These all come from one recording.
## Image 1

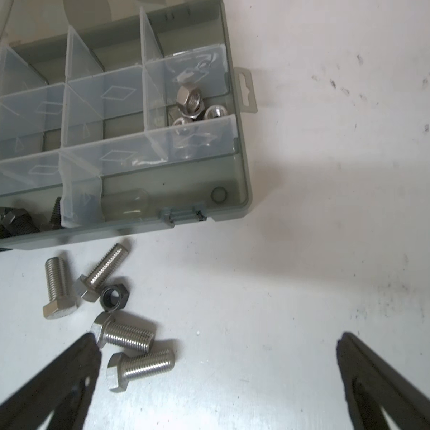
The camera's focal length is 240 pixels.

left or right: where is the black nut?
Left
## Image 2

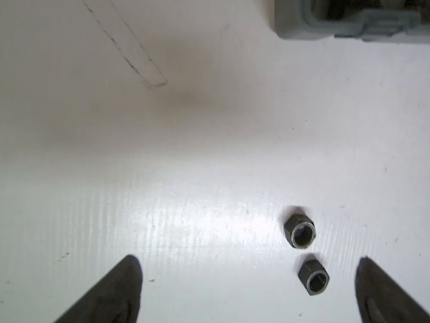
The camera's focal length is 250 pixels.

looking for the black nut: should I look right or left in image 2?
Right
